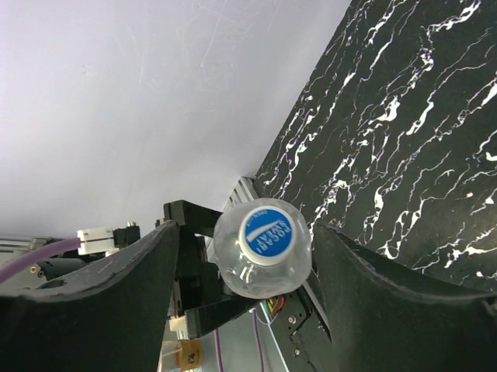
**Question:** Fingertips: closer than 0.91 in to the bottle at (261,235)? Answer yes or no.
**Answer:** Yes

